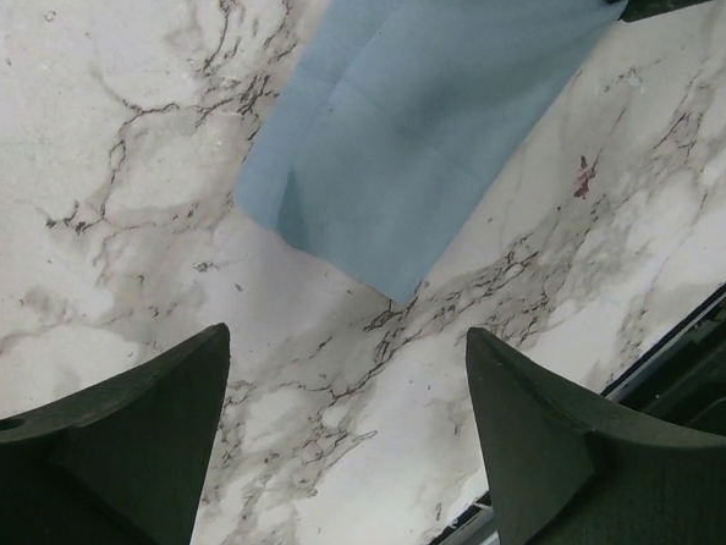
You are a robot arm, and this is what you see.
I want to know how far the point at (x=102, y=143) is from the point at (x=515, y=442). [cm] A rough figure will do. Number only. 15
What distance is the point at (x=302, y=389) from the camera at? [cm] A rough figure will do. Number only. 20
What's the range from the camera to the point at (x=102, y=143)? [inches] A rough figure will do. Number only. 6
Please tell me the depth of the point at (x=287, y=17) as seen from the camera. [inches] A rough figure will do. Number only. 6
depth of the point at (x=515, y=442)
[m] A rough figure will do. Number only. 0.10
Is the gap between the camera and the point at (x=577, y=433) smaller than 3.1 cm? no
